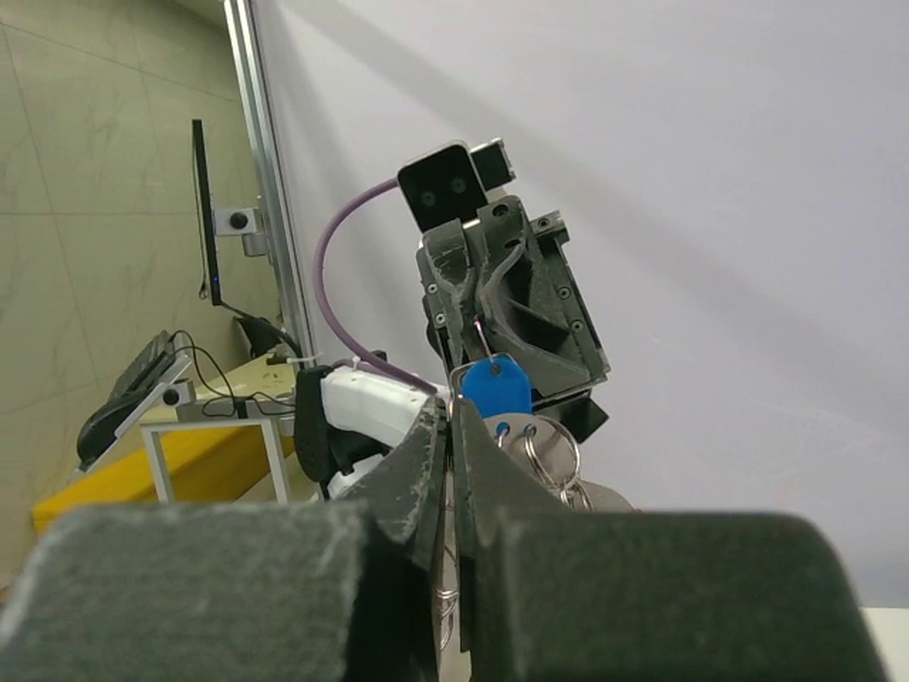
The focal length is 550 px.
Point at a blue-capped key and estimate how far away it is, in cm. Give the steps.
Location: (496, 388)
Opposite edges: (460, 390), (531, 381)
Size in pixels = √((531 − 460)² + (390 − 381)²) = 72 px
Actual size ≈ 2.2 cm
Distance from the camera = focal length × actual size ÷ size in pixels = 550 × 2.2 ÷ 72 = 16.8 cm
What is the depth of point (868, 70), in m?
0.602
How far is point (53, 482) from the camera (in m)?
2.534
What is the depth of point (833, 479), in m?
0.712
